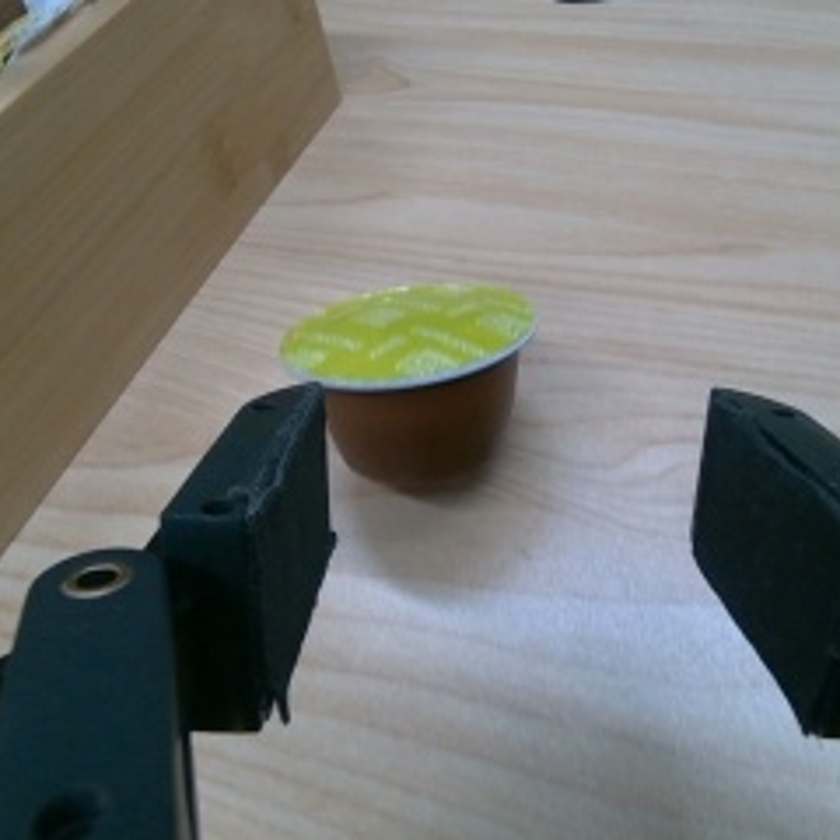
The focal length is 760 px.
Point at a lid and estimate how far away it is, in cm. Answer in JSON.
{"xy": [407, 337], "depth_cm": 14.8}
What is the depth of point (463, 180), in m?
0.241
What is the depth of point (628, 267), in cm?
20.7
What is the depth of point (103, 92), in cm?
18.1
